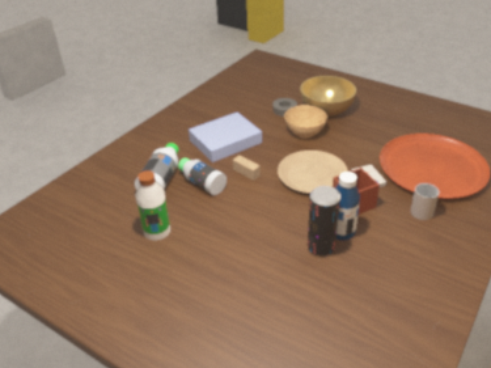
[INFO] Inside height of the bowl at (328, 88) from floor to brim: 5.9 centimetres
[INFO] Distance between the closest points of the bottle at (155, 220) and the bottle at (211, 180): 11.0 centimetres
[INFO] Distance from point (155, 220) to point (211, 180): 16.0 centimetres
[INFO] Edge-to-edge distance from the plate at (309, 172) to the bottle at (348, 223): 7.8 centimetres
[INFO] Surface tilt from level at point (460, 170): 0 deg
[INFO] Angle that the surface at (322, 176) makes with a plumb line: 90 deg
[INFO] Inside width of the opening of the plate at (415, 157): 23.7 centimetres
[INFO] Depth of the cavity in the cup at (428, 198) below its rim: 5.6 centimetres
